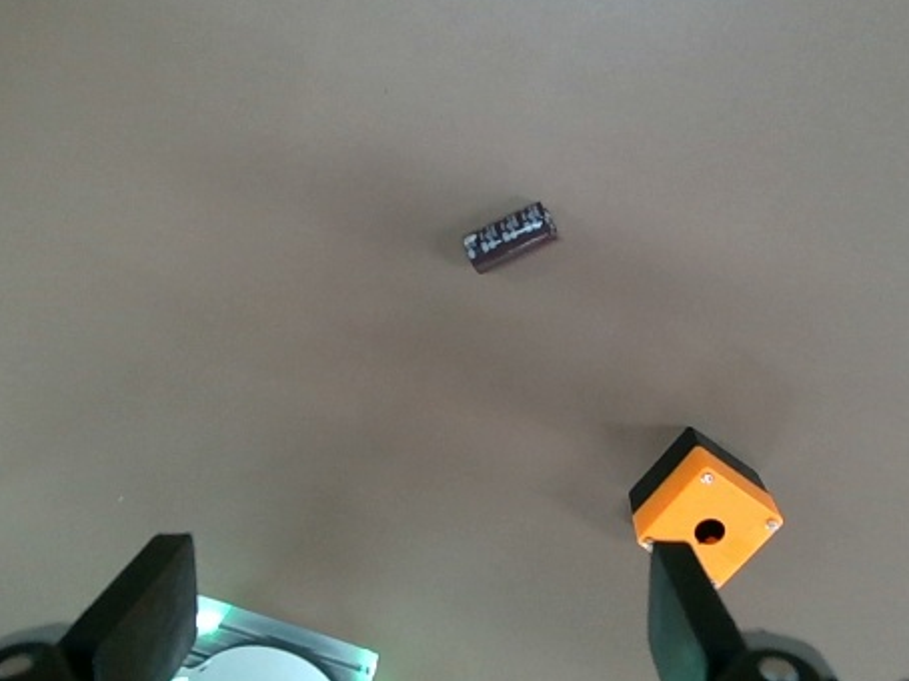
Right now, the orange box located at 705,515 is 16.8 inches from the gripper tips.
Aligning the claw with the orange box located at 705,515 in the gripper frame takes 6.7 inches right and 5.9 inches down.
